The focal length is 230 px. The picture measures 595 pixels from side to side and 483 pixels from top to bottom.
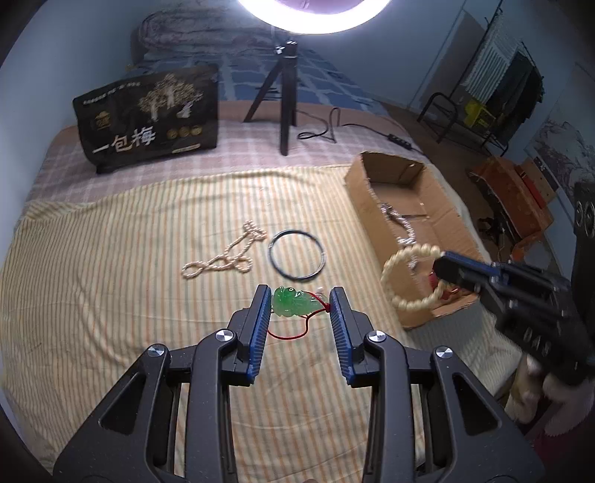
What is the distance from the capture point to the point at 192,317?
0.692 feet

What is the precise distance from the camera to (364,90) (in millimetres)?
1639

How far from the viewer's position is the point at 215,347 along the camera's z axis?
71 mm

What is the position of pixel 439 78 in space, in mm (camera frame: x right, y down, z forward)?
(1377, -1518, 1527)

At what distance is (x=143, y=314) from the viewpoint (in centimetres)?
19.4

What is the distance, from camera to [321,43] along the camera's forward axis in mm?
1216

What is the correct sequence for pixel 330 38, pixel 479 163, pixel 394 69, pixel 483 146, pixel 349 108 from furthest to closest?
1. pixel 483 146
2. pixel 479 163
3. pixel 394 69
4. pixel 330 38
5. pixel 349 108

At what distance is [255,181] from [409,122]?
6.125 ft

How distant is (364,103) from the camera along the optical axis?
698mm

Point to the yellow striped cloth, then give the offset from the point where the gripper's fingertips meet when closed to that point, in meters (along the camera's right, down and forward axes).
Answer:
(112, 297), offset (-0.211, 0.037, 0.059)

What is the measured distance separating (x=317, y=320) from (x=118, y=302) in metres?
0.230

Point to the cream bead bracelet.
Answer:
(411, 276)

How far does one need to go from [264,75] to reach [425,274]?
0.790 metres

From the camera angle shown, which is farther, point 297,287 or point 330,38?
point 330,38

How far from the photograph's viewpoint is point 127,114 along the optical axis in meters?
0.233

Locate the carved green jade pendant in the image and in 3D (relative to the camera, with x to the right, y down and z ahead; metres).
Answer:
(294, 302), at (-0.002, 0.037, 0.120)

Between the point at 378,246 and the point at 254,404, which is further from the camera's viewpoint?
the point at 378,246

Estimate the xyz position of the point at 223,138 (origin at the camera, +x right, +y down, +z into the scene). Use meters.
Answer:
(-0.138, -0.178, 0.381)

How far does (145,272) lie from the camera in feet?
0.720

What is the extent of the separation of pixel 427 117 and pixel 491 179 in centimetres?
104.3
